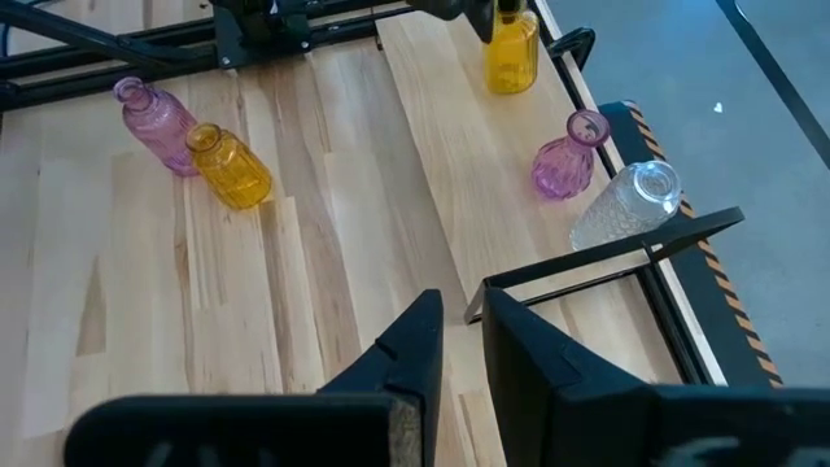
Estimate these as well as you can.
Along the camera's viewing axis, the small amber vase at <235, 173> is 45.3 cm out.
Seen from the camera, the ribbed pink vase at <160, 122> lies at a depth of 44.5 cm.
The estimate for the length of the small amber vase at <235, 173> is 11.0 cm.
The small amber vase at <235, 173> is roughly 5.5 cm across.
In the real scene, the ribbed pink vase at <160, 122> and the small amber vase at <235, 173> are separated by 9.5 cm, point to point.
